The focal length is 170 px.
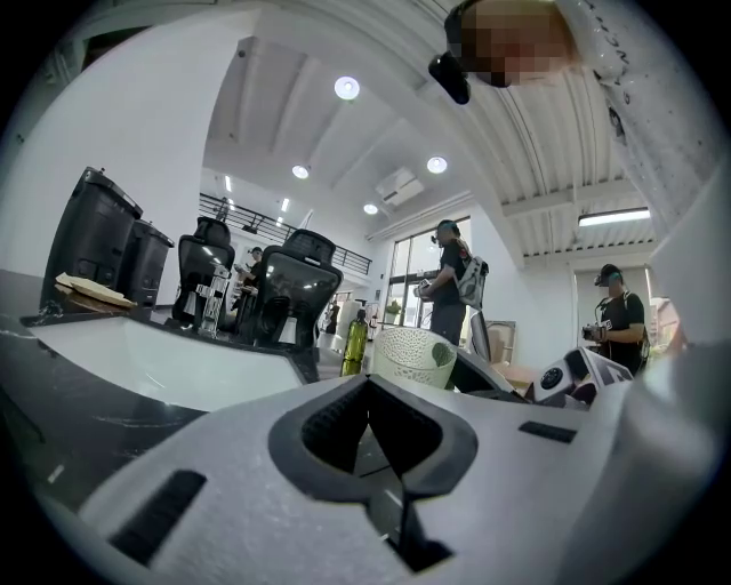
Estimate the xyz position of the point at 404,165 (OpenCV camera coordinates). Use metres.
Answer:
(1.135, -3.718, 4.371)

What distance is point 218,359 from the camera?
268 millimetres

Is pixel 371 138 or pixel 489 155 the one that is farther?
pixel 371 138

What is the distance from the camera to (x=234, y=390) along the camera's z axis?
0.203 m

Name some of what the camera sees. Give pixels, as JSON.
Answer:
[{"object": "cup", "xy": [412, 357]}]

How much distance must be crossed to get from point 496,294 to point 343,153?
582.1cm

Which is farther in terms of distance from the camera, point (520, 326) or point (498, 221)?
point (520, 326)

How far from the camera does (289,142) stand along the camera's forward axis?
13.129 ft

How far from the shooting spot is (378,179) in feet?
16.789

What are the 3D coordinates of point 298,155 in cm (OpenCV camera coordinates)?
(-216.9, -433.5, 449.4)

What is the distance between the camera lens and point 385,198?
5.637 m

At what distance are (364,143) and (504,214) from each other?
406.2 centimetres

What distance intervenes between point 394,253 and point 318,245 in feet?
18.927

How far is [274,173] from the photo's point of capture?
4.623 meters

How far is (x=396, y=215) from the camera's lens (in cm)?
619.3

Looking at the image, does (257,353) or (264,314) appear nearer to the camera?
(257,353)

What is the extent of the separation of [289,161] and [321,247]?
5813 mm

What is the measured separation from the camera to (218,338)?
336 mm
